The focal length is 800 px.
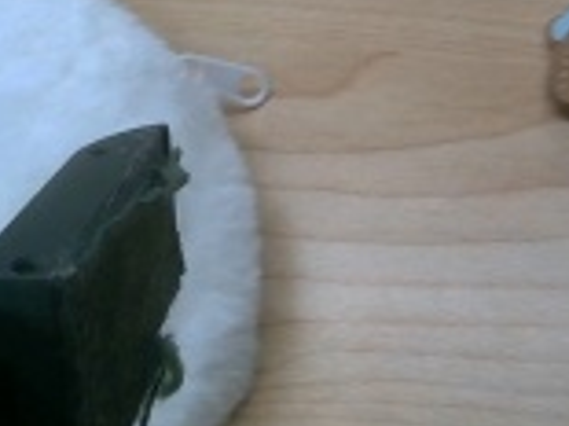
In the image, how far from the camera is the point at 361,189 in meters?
0.17

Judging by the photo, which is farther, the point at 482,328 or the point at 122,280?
the point at 482,328

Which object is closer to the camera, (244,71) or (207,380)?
(207,380)

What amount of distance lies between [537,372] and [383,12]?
8.9 cm

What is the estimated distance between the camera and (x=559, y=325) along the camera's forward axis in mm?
143

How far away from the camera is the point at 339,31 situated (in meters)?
0.18

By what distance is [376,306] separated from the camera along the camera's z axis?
0.15m

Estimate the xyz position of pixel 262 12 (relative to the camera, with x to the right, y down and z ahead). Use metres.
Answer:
(-0.005, -0.049, 0.194)

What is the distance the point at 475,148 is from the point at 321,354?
0.171 feet

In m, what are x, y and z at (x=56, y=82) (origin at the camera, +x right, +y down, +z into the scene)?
(-0.043, -0.025, 0.155)

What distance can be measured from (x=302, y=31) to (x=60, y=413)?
13.2 centimetres

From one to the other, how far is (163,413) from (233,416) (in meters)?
0.02

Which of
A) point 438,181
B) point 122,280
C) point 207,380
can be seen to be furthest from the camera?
point 438,181

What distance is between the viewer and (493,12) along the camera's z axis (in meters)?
0.17

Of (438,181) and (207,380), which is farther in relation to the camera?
(438,181)

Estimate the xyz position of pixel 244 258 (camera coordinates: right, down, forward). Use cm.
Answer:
(-0.7, 0.8, 14.9)

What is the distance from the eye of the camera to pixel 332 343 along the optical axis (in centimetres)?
15.5

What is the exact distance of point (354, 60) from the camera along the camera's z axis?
180 millimetres

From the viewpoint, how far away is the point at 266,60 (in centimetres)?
18.7

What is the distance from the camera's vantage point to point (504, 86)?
16.7cm

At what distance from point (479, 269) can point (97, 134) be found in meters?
0.08

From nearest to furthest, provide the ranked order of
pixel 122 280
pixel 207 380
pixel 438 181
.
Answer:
pixel 122 280 → pixel 207 380 → pixel 438 181

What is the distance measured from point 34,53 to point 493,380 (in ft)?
0.35
